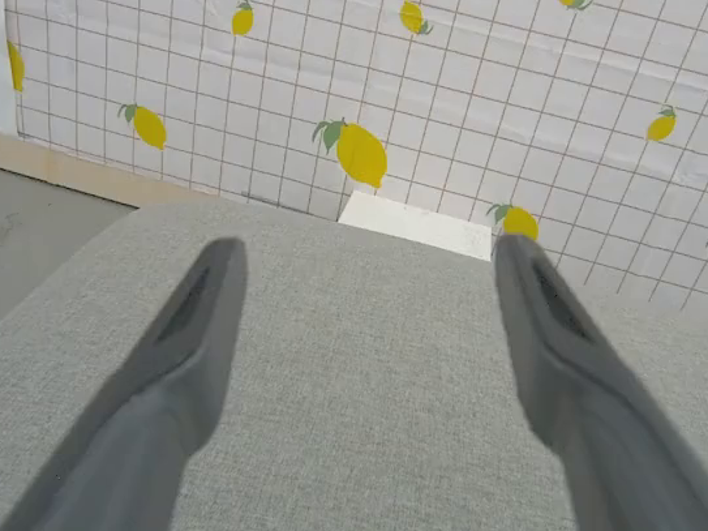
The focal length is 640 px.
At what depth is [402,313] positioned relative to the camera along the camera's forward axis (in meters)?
0.36

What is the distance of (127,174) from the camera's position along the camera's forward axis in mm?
986

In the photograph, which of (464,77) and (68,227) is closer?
(464,77)

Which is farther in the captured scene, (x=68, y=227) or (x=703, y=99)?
(x=68, y=227)

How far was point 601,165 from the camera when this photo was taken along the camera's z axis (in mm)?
841

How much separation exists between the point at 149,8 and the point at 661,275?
80.0 centimetres

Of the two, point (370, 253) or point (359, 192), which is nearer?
point (370, 253)

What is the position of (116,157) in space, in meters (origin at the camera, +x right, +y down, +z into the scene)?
(-0.368, -0.169, 0.971)

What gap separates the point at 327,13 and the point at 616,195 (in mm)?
451

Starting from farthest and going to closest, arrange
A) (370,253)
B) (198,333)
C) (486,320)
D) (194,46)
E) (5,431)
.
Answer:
(194,46)
(370,253)
(486,320)
(5,431)
(198,333)

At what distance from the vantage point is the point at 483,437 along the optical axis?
0.948 ft

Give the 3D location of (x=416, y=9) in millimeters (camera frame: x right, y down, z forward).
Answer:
(77, -322, 782)

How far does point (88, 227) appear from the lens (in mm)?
967

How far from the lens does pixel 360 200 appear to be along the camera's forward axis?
90.9 cm

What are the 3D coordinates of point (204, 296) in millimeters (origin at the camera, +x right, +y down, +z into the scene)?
(-23, 4, 96)

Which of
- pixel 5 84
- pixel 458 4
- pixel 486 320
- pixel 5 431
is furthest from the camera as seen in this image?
pixel 5 84

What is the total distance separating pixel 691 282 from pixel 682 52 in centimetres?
32.4

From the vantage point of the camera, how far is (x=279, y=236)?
417mm

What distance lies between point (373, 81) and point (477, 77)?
13.6cm

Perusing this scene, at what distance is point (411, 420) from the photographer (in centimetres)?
29.1

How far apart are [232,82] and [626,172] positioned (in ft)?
1.79

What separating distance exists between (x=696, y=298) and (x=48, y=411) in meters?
0.88

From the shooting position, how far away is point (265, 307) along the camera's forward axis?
0.35 m
